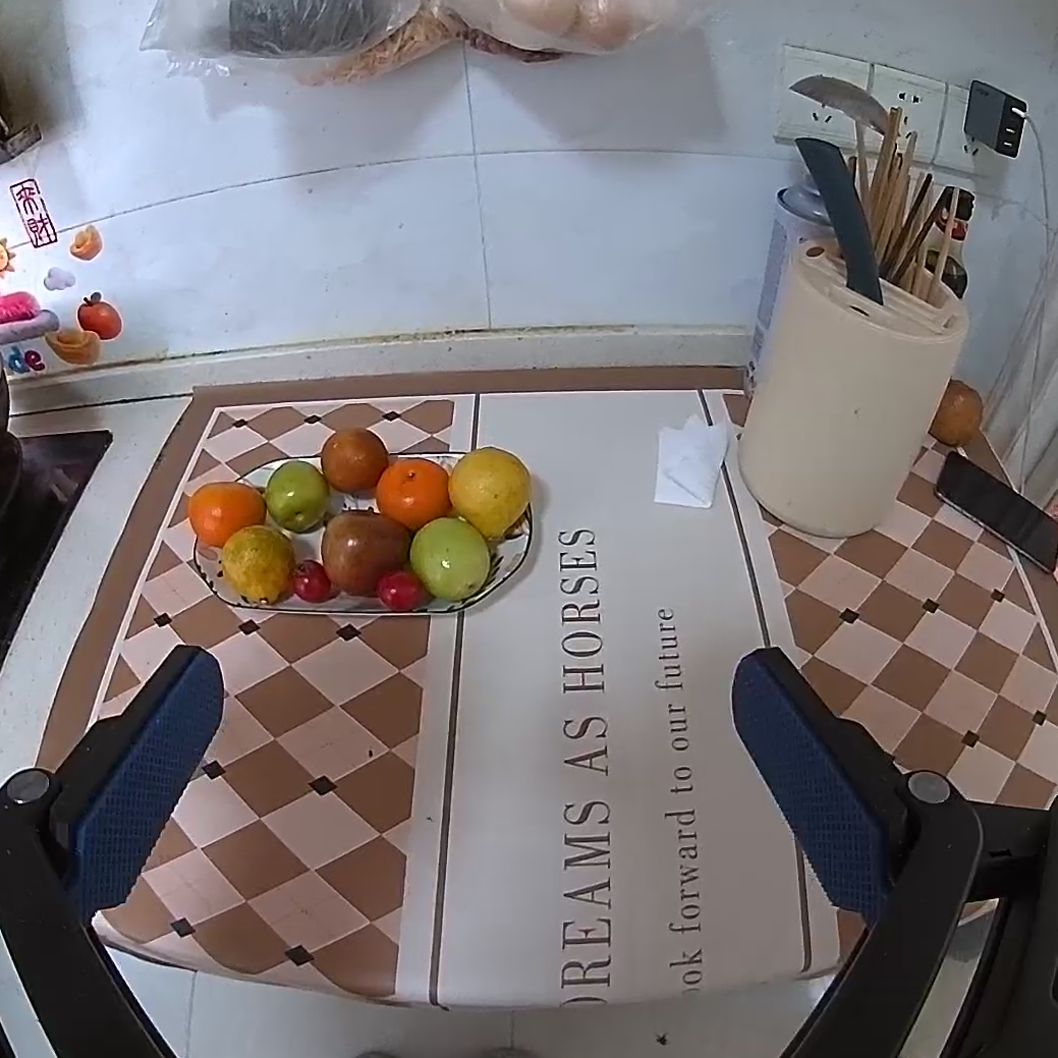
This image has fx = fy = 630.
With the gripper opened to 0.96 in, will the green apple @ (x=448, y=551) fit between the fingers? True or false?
False.
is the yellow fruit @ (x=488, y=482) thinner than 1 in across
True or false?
False.
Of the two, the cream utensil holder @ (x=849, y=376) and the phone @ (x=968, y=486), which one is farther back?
phone
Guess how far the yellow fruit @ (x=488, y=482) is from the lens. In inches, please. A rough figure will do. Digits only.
18
